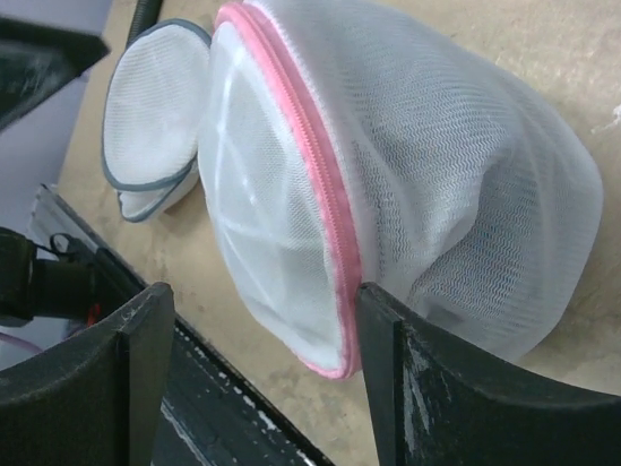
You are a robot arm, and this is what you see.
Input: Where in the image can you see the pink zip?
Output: <312, 154>
